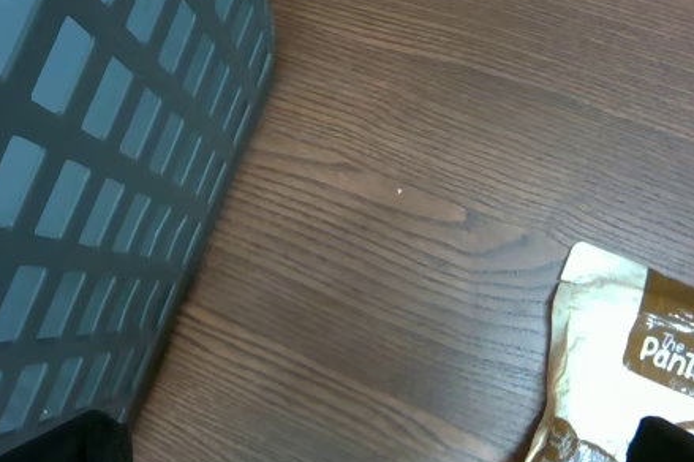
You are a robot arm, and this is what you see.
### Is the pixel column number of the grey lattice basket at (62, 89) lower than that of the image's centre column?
yes

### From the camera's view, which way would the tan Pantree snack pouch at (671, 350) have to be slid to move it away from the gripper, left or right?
right

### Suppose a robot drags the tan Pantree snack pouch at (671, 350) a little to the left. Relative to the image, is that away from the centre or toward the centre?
toward the centre

